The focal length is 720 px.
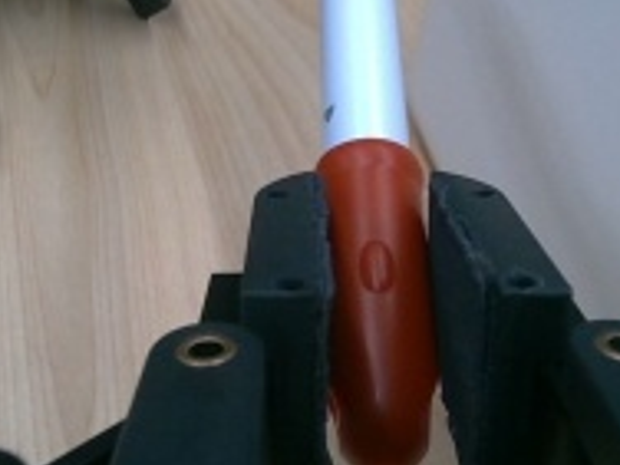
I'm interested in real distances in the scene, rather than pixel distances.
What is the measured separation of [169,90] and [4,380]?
0.423 ft

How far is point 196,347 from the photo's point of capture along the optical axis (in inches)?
2.91

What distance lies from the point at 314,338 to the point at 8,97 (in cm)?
23.6

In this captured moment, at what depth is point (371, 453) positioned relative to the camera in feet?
0.301

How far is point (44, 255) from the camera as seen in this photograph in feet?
0.777

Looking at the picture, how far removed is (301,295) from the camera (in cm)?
7.7

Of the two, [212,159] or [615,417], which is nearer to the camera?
[615,417]

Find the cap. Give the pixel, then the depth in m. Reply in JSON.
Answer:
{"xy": [377, 281], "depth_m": 0.099}

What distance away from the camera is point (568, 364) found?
7.2 centimetres

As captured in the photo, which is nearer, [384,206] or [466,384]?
[466,384]

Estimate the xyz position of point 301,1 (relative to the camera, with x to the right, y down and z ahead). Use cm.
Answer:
(-0.4, -10.8, 32.8)

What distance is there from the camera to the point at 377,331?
0.095 metres

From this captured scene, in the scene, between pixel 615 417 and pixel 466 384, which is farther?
pixel 466 384

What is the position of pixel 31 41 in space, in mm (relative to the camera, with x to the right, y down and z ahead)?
(-115, -79, 293)

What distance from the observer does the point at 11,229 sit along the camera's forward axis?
24.1 cm

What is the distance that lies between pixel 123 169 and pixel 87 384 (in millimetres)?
82

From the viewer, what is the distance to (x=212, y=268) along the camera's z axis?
24.2 cm

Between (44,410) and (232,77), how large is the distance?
0.150 m
